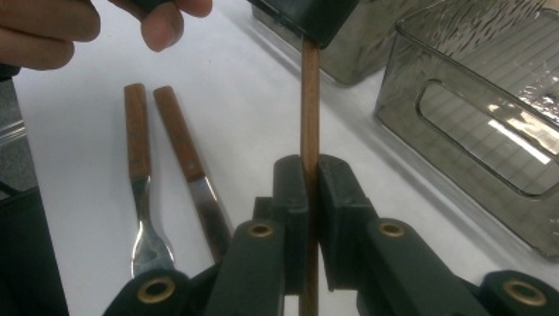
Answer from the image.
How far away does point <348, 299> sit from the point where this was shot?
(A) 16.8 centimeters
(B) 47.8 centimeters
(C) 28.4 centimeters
A
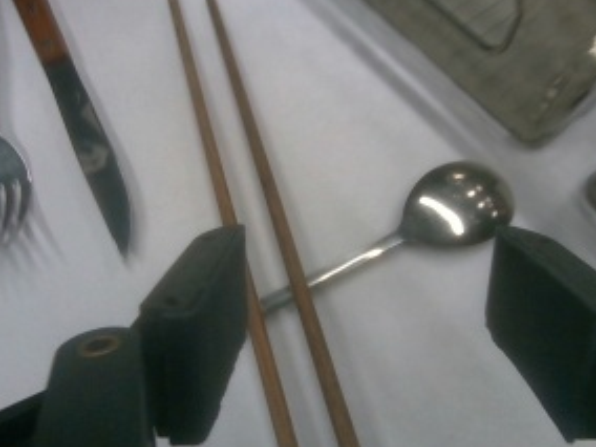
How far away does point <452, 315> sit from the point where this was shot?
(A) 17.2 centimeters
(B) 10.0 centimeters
A
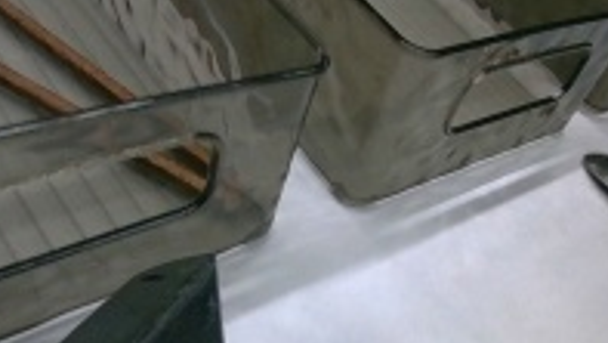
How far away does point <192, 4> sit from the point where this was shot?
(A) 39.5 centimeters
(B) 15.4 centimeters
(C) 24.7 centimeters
C
